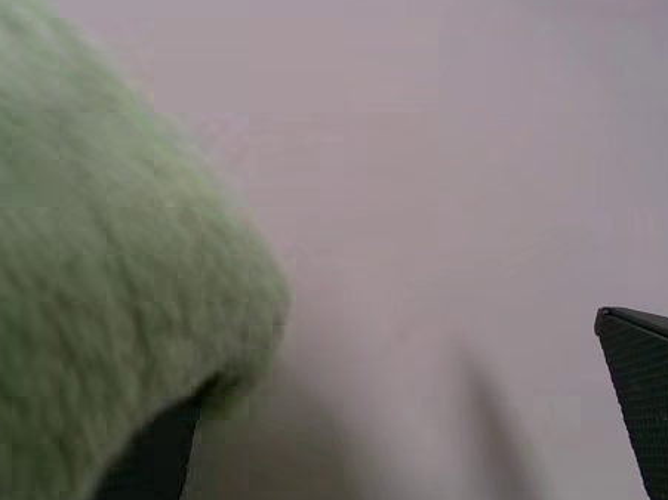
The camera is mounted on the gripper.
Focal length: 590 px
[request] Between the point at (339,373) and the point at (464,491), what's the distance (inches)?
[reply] 1.4
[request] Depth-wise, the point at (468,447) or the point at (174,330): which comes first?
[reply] point at (174,330)
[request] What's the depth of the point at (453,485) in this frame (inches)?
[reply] 4.7
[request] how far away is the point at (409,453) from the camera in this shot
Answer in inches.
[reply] 4.7
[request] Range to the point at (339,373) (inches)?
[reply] 4.9
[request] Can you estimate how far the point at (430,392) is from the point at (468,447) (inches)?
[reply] 0.6
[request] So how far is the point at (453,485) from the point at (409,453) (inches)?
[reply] 0.5
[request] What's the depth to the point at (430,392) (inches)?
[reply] 5.2
